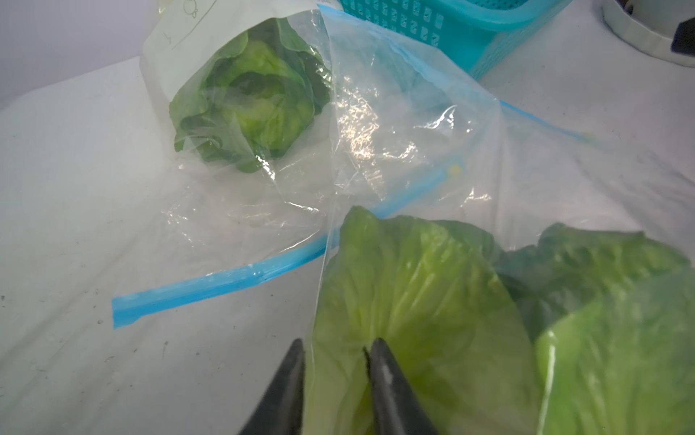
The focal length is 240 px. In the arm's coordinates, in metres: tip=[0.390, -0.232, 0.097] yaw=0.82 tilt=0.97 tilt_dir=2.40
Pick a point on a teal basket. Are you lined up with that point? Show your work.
Teal basket: pixel (476, 30)
Spot straight below the gripper: (344, 354)
Error right in the picture: about 0.089 m
Error up in the picture: about 0.175 m
Picture right, in the arm's axes = (cos(yaw), sin(yaw)) = (cos(0.82), sin(0.82)) = (0.682, 0.731)
Picture up, in the arm's axes = (-sin(yaw), cos(yaw)) = (-0.731, 0.682)
Move = error right * picture right + error up * picture up = 0.089 * (0.682, 0.731) + 0.175 * (-0.731, 0.682) = (-0.067, 0.184) m
Target = tip + move = (0.390, -0.232) + (-0.067, 0.184) = (0.323, -0.048) m
Distance to move = sqrt((-0.067)^2 + 0.184^2) = 0.196 m
Lined up (within 0.02 m)? 0.196 >= 0.02, so no
